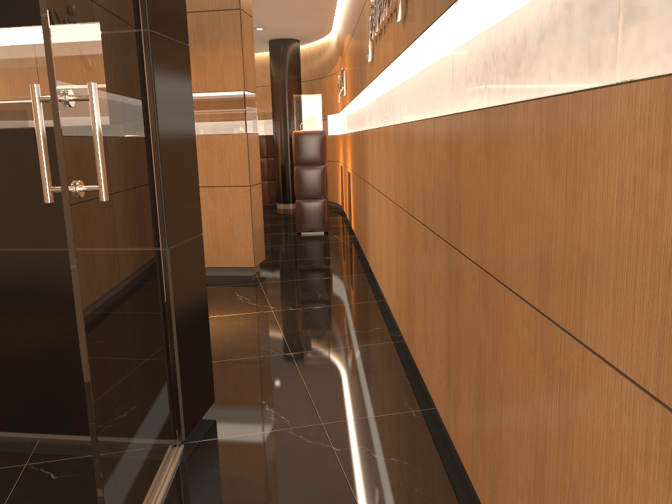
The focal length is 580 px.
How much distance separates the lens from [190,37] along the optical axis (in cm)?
561

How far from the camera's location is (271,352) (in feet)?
12.6

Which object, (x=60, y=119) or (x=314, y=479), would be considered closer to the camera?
(x=60, y=119)

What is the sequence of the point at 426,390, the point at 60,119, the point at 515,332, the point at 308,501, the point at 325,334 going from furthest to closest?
the point at 325,334 > the point at 426,390 > the point at 308,501 > the point at 515,332 > the point at 60,119

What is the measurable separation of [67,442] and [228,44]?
159 inches

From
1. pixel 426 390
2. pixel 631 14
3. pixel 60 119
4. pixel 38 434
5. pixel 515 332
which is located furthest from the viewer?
pixel 426 390

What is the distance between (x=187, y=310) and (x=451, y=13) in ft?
5.51

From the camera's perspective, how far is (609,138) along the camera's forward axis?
107 cm

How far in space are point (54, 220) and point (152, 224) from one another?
0.51 metres

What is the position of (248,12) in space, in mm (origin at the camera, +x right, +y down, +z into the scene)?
(-862, -2355, 5729)

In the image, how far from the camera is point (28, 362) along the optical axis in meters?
2.66

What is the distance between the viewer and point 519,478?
163cm

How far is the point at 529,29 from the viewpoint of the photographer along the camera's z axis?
4.75 feet

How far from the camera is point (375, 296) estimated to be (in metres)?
5.12

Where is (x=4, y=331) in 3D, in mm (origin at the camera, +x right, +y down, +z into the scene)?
(-1506, 362, 2642)

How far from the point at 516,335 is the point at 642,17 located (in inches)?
35.3

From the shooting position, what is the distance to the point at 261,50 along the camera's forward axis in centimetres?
1262

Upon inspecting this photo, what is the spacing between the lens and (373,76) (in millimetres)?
4905

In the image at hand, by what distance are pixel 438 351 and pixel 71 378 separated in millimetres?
1671

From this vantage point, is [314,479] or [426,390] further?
[426,390]

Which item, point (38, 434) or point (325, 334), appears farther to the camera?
point (325, 334)

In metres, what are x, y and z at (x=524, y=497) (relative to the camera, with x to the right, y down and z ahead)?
(0.52, 0.67, 1.59)

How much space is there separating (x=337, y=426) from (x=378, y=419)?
0.21m
